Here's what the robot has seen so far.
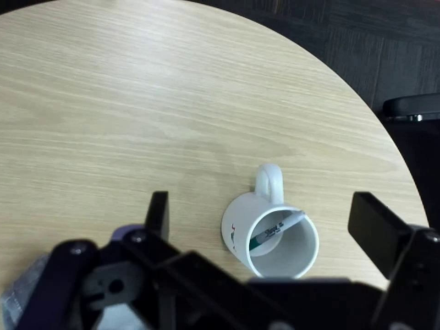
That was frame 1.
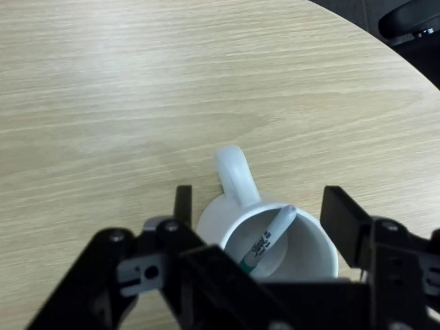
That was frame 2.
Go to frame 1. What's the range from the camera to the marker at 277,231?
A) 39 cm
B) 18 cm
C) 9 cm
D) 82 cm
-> A
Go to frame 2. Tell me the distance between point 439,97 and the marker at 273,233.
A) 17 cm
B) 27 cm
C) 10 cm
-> B
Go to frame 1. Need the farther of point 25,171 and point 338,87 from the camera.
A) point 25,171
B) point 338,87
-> B
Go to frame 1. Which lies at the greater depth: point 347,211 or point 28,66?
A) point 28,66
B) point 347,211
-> B
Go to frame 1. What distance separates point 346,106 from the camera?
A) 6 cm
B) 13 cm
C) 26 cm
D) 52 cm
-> D
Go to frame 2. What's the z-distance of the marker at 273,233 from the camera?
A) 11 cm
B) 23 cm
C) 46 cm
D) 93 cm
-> B
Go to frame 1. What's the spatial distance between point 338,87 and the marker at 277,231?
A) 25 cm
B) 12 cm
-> A
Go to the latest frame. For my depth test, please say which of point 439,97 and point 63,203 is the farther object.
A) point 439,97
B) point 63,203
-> A
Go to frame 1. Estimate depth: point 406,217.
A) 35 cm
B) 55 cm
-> B
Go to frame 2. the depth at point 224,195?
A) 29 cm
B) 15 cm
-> A
